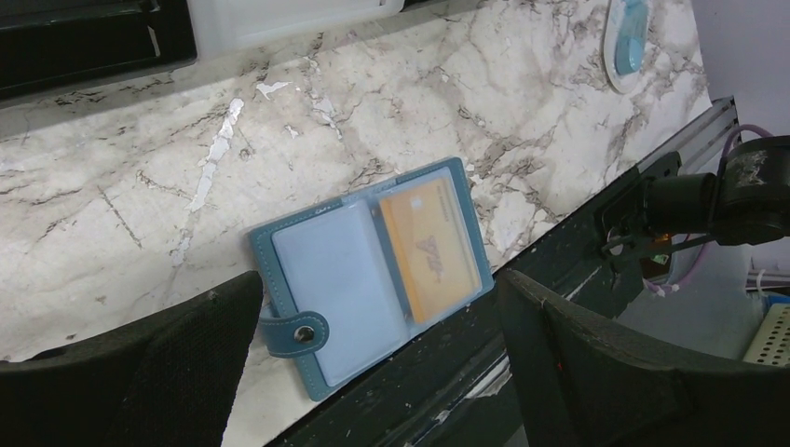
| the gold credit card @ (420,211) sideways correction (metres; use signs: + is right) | 0.022 |
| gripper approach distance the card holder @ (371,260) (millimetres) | 62 |
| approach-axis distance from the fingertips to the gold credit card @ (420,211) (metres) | 0.098 |
